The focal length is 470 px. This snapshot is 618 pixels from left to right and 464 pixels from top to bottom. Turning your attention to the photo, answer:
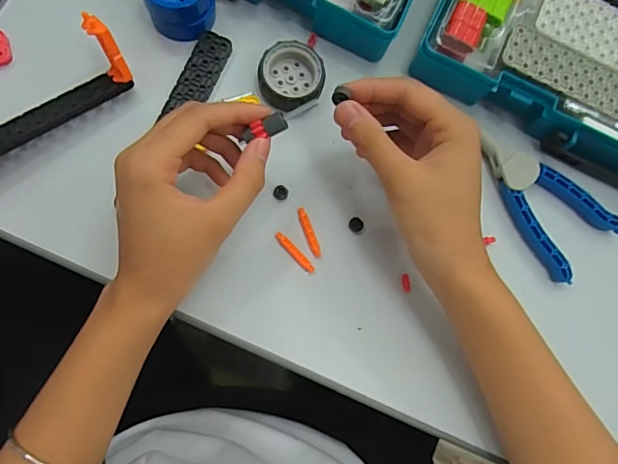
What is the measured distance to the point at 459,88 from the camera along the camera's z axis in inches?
14.44

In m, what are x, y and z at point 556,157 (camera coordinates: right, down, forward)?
(0.197, -0.059, 0.376)

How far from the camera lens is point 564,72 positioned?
35.0 centimetres

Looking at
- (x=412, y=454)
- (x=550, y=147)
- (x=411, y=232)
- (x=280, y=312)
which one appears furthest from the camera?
(x=412, y=454)

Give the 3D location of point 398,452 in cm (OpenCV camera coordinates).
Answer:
(9.7, 23.9, 51.4)

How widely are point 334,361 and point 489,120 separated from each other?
0.224m

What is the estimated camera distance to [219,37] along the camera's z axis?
0.360 m

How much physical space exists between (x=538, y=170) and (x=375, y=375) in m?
0.197

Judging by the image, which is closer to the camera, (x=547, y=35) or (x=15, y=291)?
(x=547, y=35)

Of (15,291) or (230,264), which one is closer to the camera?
(230,264)

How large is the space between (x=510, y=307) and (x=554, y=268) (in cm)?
9.4

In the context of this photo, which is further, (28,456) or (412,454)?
(412,454)

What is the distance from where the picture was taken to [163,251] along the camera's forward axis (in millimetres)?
270

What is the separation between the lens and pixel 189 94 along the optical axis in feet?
1.147

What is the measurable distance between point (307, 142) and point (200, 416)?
0.256 metres

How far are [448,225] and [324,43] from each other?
18.8cm

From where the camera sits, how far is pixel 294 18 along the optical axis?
375 millimetres

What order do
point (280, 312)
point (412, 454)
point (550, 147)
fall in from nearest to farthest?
1. point (280, 312)
2. point (550, 147)
3. point (412, 454)

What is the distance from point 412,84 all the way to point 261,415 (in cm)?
32.2

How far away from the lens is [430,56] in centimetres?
35.2

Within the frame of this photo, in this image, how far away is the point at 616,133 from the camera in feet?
1.142

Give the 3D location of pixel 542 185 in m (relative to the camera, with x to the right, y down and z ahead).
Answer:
(0.179, -0.036, 0.363)

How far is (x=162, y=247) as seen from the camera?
0.269 metres
